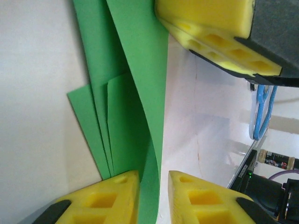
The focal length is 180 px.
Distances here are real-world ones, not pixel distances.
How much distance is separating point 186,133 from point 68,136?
0.306ft

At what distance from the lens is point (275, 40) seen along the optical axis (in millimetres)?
64

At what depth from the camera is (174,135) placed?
125 mm

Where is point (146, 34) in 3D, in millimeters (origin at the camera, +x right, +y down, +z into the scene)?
(-1, -33, 78)

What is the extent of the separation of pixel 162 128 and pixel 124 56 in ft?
0.133

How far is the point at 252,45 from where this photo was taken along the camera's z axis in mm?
64

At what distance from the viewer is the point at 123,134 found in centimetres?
8.4

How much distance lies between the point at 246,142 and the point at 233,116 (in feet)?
0.493

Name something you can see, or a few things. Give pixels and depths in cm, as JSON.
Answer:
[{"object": "paper", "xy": [140, 93], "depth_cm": 8.0}]

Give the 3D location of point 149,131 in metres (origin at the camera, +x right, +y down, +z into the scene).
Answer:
(0.000, 0.010, 0.094)

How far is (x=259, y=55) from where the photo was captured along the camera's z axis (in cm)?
6.8

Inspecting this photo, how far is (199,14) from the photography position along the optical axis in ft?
0.220

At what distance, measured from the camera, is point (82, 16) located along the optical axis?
0.059m

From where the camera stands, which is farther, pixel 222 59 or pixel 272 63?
pixel 222 59

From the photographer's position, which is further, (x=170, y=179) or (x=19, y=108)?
(x=170, y=179)

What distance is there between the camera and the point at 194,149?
15.7 centimetres

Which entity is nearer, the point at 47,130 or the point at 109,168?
the point at 47,130
